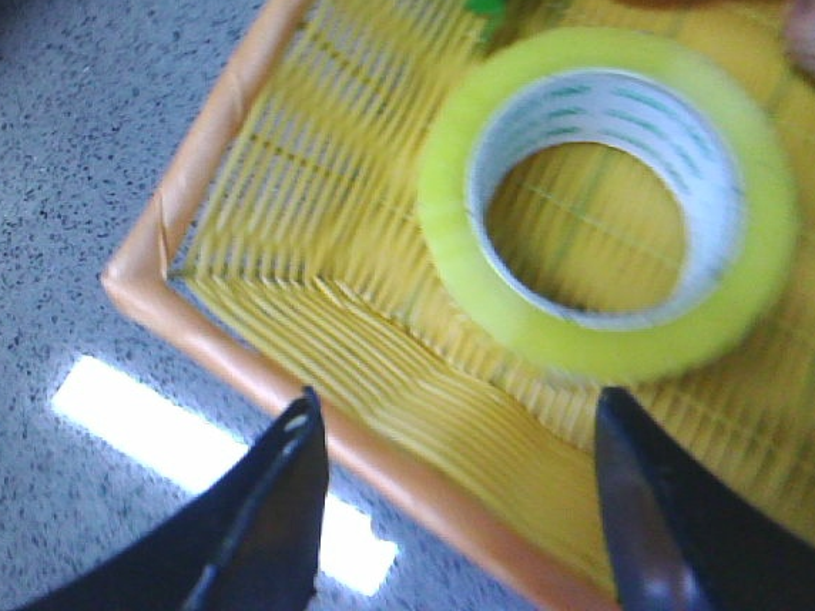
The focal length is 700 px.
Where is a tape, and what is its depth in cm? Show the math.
Location: (634, 91)
Edges: (422, 154), (792, 251)
Apparent size = √((792 − 422)² + (251 − 154)²) = 383 px
Actual size ≈ 11.3 cm
Distance = focal length × actual size / apparent size = 700 × 11.3 / 383 = 20.7 cm
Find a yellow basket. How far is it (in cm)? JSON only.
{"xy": [292, 173], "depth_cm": 24.1}
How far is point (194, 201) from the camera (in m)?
0.22
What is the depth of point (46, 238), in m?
0.28
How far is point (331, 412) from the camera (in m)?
0.19
